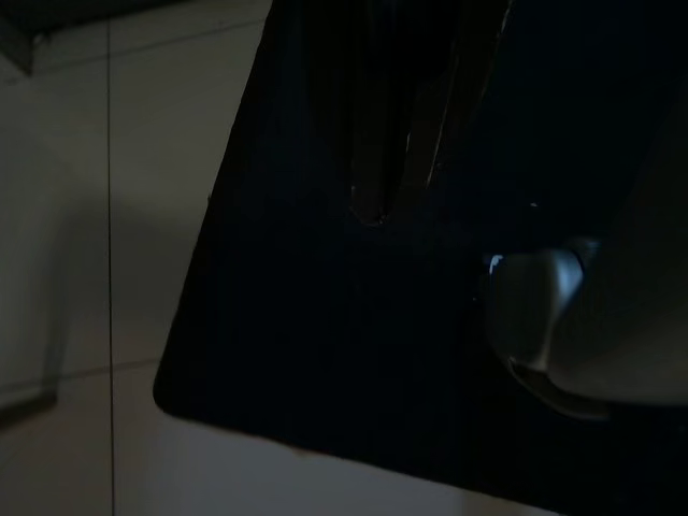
### So how far away from us is the spot at [56, 79] in this picture? Reply in plain English.
34.0 in from the camera.

### So how far away from us is the spot at [432, 114] in this picture? Reply in plain English.
2.6 in from the camera.

### So how far away from us is the spot at [117, 135] in this picture? Reply in plain English.
32.1 in from the camera.

